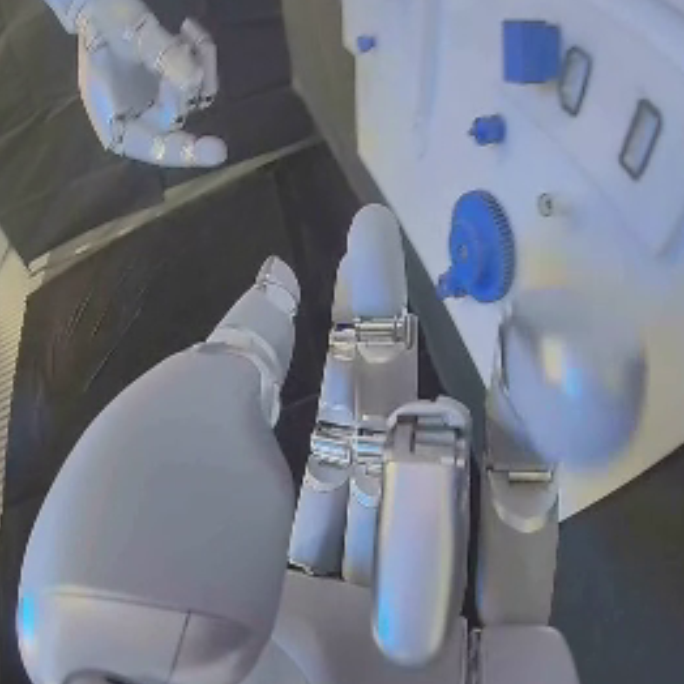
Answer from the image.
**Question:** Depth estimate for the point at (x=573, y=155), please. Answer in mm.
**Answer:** 140mm.

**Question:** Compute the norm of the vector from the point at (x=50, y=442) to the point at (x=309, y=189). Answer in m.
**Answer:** I get 0.993m.

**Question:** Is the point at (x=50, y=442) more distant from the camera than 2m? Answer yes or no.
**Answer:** No

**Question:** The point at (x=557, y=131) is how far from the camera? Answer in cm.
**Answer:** Around 14.6cm.

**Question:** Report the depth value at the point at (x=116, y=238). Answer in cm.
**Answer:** Roughly 111.2cm from the viewpoint.

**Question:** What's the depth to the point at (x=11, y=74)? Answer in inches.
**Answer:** Maybe 27.1in.

